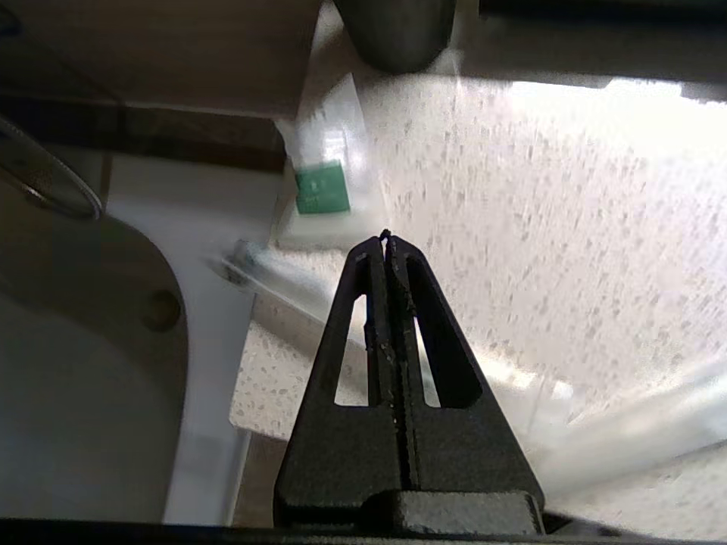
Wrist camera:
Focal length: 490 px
Q1. Compute the depth of the spot at pixel [381, 193] in camera coordinates. Round it.
A1. Measured from the camera, the spot at pixel [381, 193] is 28 centimeters away.

Q2. I'd like the distance from the camera to the spot at pixel [428, 176]. Round it.
A2. From the viewpoint of this photo, the spot at pixel [428, 176] is 29 centimeters away.

Q3. Checking: how far is the spot at pixel [81, 96] from my camera right now? Round it.
A3. The spot at pixel [81, 96] appears at a camera distance of 64 centimeters.

Q4. I'd like the distance from the camera to the spot at pixel [598, 94]. Round it.
A4. The camera sees the spot at pixel [598, 94] at a depth of 28 centimeters.

Q5. Along the viewing direction, how far away is the spot at pixel [679, 202]? Round it.
A5. From where the picture was taken, the spot at pixel [679, 202] is about 26 centimeters away.

Q6. Pick the farther one: the spot at pixel [606, 484] or the spot at pixel [101, 119].
A6. Looking at the spot at pixel [606, 484] and the spot at pixel [101, 119], the one further back is the spot at pixel [101, 119].

